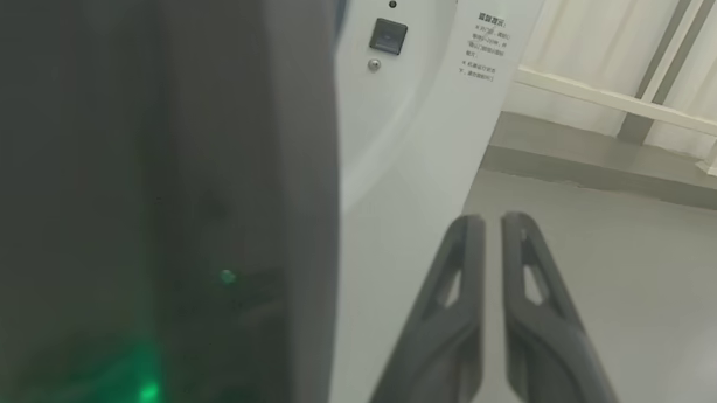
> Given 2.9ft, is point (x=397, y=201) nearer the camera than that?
Yes.
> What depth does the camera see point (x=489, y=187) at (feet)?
4.3ft.
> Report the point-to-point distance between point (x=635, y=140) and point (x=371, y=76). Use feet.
5.2ft.
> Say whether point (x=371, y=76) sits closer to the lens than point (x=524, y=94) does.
Yes.
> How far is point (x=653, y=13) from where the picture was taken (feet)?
4.6ft.
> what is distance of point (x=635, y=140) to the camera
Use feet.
5.7ft.
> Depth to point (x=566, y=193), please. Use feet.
4.7ft.
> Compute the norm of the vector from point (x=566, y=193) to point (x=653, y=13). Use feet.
1.8ft.
